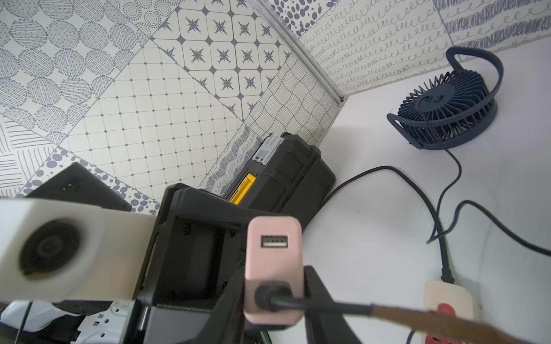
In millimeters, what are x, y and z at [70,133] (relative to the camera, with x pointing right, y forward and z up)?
(-525, 499, 85)

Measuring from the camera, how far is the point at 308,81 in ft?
2.533

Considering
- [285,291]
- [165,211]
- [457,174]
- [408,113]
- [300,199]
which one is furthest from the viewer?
[300,199]

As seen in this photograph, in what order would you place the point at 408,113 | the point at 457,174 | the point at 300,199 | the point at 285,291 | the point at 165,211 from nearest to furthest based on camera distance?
1. the point at 285,291
2. the point at 165,211
3. the point at 457,174
4. the point at 408,113
5. the point at 300,199

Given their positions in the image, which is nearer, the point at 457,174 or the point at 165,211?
the point at 165,211

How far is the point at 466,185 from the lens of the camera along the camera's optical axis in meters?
0.305

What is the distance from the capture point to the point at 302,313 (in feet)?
0.242

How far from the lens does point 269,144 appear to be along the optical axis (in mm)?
543

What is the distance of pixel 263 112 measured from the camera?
2.322 feet

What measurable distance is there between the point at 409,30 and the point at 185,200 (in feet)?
2.027

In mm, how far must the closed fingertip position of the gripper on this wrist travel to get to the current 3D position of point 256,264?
21

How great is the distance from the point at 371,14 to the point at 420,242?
512 mm

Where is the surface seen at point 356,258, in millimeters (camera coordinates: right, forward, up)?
(162, 375, -163)

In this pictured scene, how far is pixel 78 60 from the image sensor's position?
49.0cm

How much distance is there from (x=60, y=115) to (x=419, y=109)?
0.824 m

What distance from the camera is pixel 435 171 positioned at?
1.158ft

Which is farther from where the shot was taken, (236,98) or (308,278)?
(236,98)

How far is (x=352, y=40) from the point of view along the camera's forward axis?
1.906ft

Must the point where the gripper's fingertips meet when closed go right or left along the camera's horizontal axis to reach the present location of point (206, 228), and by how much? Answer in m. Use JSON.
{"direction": "left", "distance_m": 0.050}

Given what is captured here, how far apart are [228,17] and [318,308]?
0.764m

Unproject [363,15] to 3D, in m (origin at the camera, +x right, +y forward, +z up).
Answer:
(0.238, 0.506, 0.374)

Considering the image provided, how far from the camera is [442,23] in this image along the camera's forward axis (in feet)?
1.392

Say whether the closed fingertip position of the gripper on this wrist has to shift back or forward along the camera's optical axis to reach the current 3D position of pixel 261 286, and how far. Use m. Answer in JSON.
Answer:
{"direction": "back", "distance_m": 0.018}

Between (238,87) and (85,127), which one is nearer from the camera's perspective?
(85,127)

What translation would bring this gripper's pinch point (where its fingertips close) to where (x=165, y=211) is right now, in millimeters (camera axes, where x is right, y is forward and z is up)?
(-79, 45, 21)

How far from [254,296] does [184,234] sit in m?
0.077

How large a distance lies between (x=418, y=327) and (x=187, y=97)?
26.57 inches
